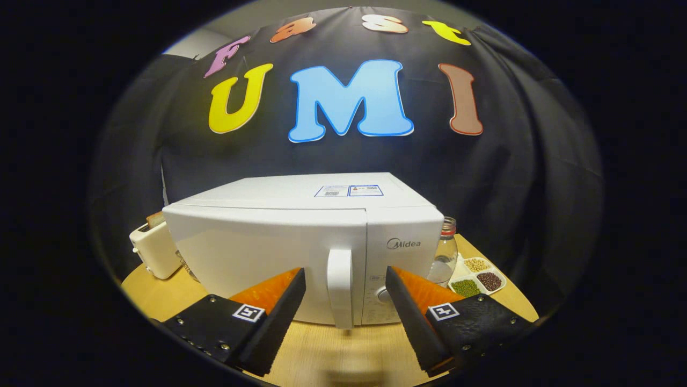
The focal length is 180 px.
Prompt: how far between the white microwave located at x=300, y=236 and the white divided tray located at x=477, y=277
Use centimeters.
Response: 38.4cm.

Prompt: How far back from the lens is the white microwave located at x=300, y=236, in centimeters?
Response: 14.1cm.

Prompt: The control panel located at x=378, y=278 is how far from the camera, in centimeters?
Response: 15.7cm.

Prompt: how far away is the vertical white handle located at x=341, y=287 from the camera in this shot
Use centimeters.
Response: 12.8cm.

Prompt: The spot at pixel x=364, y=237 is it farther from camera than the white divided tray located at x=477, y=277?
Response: No.

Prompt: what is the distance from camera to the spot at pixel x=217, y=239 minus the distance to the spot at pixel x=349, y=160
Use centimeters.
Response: -32.4cm.

